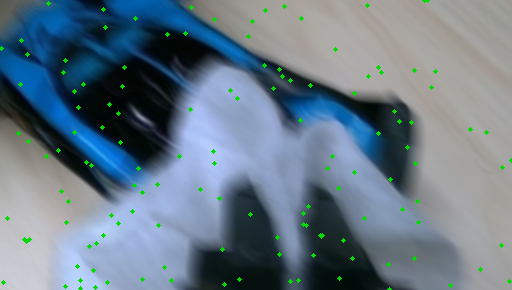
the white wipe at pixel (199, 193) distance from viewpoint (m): 0.09
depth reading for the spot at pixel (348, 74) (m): 0.19
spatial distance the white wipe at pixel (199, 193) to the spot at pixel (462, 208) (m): 0.10
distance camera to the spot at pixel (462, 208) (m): 0.16
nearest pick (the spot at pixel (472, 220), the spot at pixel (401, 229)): spot at pixel (401, 229)
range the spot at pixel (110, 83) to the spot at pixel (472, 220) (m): 0.12
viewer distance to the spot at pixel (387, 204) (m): 0.10
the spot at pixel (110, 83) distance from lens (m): 0.16
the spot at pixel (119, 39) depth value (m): 0.17
